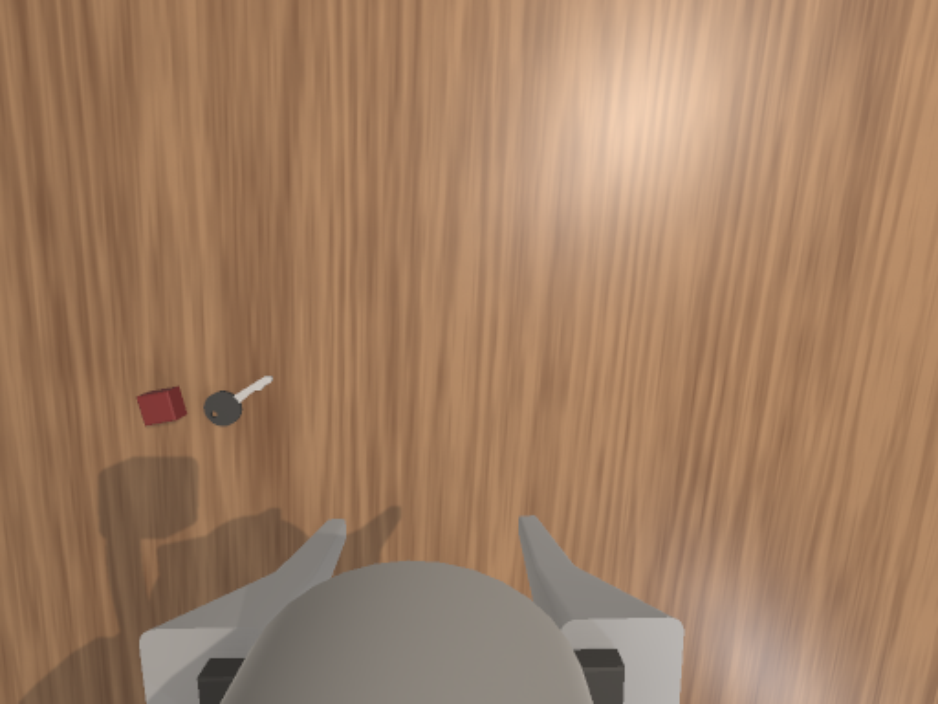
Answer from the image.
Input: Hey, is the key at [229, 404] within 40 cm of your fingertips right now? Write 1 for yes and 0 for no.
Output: 1
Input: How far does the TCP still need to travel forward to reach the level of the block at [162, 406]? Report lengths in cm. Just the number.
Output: 11.1
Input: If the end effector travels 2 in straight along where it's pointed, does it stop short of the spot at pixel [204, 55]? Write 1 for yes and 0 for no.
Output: 1
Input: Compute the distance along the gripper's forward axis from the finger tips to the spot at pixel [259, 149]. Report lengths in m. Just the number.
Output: 0.123
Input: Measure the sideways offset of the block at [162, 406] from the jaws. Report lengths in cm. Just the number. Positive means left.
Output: +16.1
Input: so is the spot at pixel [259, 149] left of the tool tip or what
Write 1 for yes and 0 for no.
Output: 1
